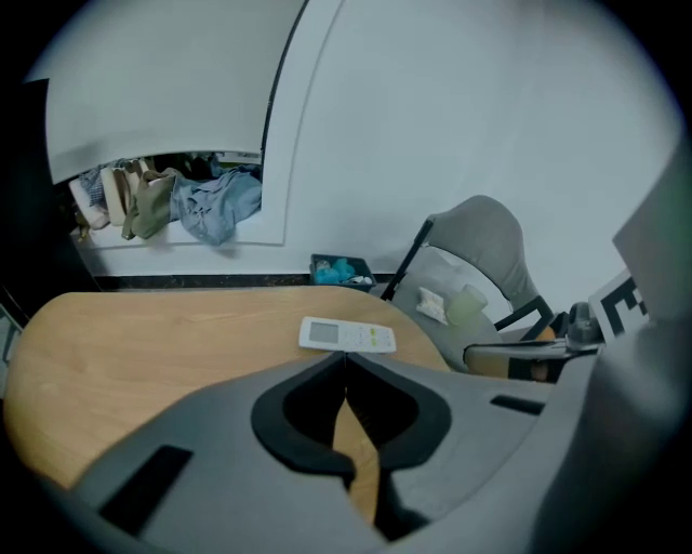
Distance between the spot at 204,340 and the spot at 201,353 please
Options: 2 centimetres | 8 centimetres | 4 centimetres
2 centimetres
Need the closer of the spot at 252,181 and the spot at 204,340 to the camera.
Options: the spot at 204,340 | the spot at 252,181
the spot at 204,340
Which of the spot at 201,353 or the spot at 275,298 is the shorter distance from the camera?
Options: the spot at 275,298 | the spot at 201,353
the spot at 201,353
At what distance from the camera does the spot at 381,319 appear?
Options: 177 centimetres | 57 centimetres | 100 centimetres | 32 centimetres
32 centimetres
